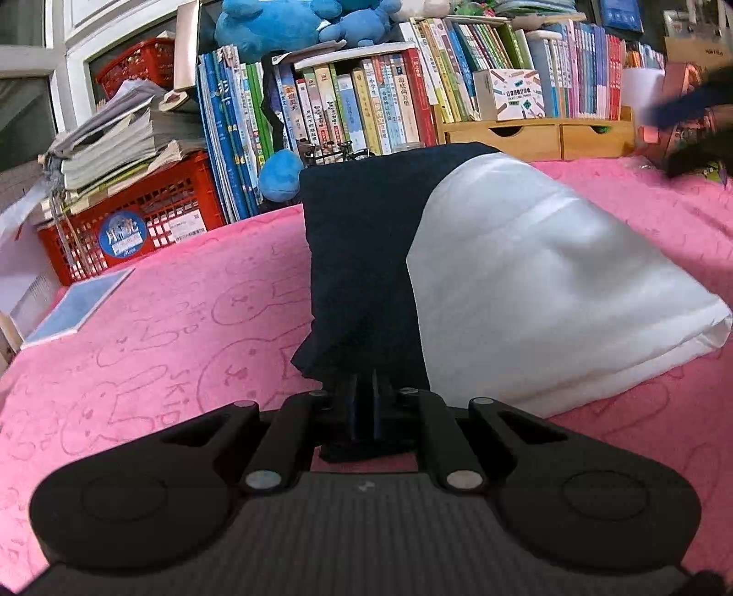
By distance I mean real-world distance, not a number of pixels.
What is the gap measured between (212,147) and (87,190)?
0.218 meters

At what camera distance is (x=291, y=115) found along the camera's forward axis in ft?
1.533

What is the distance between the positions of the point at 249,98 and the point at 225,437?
502mm

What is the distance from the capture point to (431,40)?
467mm

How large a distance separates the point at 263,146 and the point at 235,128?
2.12 inches

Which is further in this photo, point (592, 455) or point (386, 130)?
point (386, 130)

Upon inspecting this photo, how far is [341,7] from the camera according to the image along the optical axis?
1.329 feet

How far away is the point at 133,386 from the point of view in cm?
20.2

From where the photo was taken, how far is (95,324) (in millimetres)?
310

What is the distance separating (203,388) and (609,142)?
0.767 meters

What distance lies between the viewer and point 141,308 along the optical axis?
31.3 centimetres

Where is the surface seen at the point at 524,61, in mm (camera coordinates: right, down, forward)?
(305, -454, 492)

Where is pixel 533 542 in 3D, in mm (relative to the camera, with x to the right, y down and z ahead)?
(27, 40, 40)

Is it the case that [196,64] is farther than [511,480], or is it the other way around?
[196,64]

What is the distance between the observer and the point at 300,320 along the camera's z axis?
0.237 metres

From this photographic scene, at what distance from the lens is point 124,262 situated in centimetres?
46.8

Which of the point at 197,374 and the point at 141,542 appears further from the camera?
the point at 197,374
